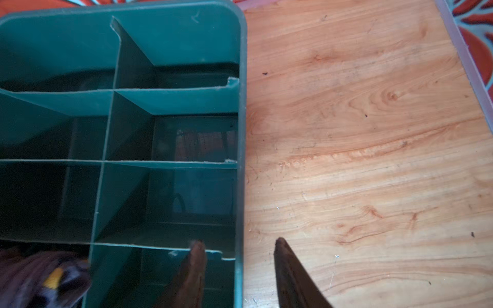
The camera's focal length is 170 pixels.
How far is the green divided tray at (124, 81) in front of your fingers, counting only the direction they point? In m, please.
0.111 m
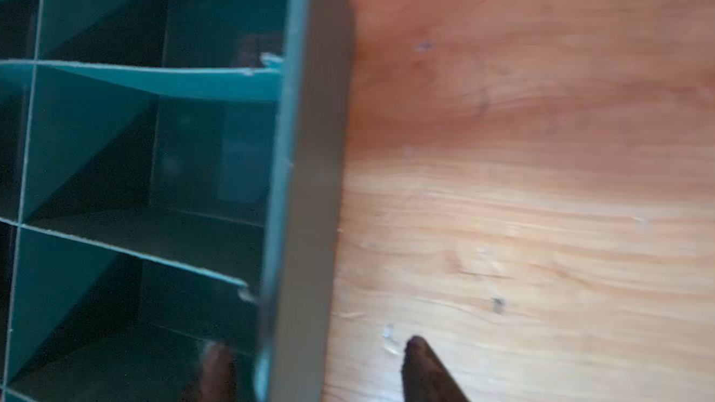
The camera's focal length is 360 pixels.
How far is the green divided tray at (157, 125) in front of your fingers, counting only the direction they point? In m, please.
0.126 m
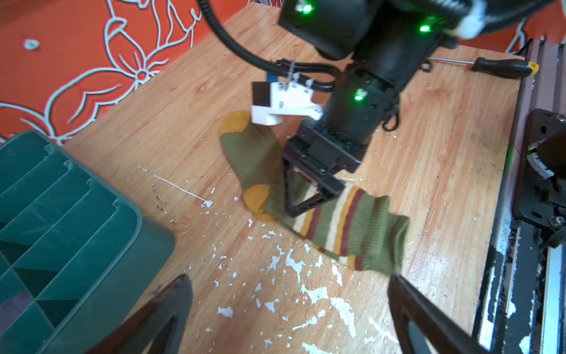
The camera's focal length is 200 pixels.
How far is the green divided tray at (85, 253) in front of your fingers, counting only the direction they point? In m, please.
0.103 m
